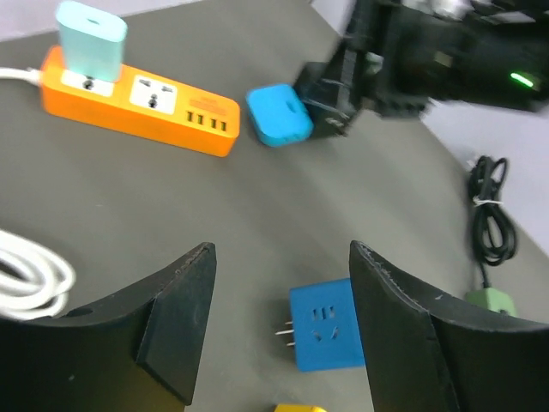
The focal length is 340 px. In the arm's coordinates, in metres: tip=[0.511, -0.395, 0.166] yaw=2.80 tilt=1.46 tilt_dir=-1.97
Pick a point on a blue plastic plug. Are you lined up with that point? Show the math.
Blue plastic plug: pixel (280, 119)
Spot straight below the gripper: (204, 321)
Error right in the picture ~ 0.043 m
Error up in the picture ~ 0.198 m
Picture right, in the arm's axes = (cos(yaw), sin(yaw)) = (cos(2.80), sin(2.80)) = (-0.942, 0.335)
Picture up, in the arm's axes = (-sin(yaw), cos(yaw)) = (-0.335, -0.942)
Move = error right * picture right + error up * picture up = 0.043 * (-0.942, 0.335) + 0.198 * (-0.335, -0.942) = (-0.107, -0.172) m
New position = tip + move = (0.511, -0.395) + (-0.107, -0.172) = (0.404, -0.567) m
Distance to move = sqrt((-0.107)**2 + (-0.172)**2) = 0.203 m
Lined up (within 0.02 m)? 0.203 >= 0.02, so no
